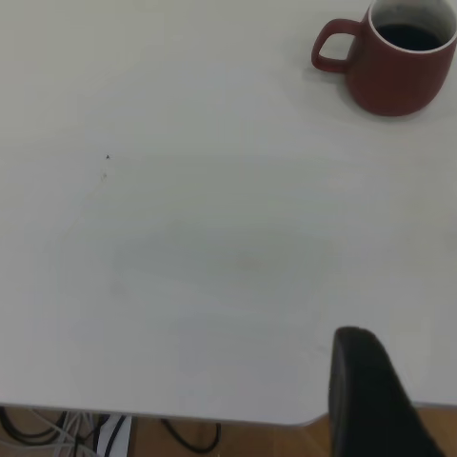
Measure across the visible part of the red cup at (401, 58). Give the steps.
Real size: about 13.7 cm
Edges: (311, 58), (452, 58)
Size in pixels = 452 - 311 = 141 px
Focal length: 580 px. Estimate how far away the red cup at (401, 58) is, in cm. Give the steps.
Depth = focal length * real size / size in pixels = 580 * 13.7 / 141 = 56.4 cm
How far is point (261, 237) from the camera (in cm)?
53.5
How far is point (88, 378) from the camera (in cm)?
48.1
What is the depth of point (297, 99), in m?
0.606
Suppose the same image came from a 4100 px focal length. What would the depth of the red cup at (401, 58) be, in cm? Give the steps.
Depth = focal length * real size / size in pixels = 4100 * 13.7 / 141 = 398.4 cm
